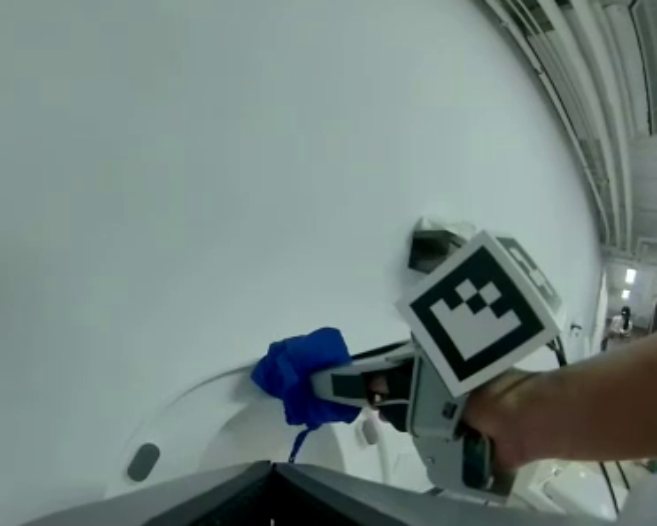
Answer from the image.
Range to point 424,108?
That's 0.794 meters.
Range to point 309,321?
That's 0.572 meters.
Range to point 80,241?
That's 0.331 meters.
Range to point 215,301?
That's 0.460 meters.
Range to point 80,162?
That's 0.332 meters.
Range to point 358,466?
That's 0.289 meters.
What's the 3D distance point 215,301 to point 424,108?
It's about 0.804 meters.
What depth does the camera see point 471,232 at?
Estimated at 0.676 meters.
